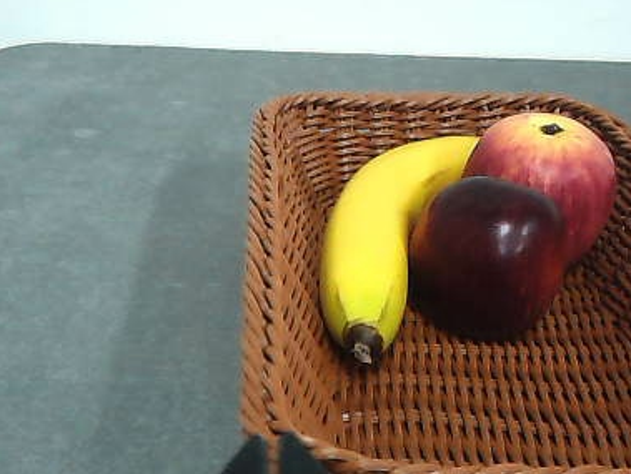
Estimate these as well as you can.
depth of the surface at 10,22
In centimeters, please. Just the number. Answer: 70.0
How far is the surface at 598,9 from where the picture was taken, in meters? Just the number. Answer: 0.716
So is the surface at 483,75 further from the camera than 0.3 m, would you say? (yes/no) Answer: yes
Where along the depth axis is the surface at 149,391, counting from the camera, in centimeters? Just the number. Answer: 30.3
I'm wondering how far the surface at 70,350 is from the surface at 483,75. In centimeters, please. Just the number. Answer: 48.4
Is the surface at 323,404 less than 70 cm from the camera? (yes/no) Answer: yes
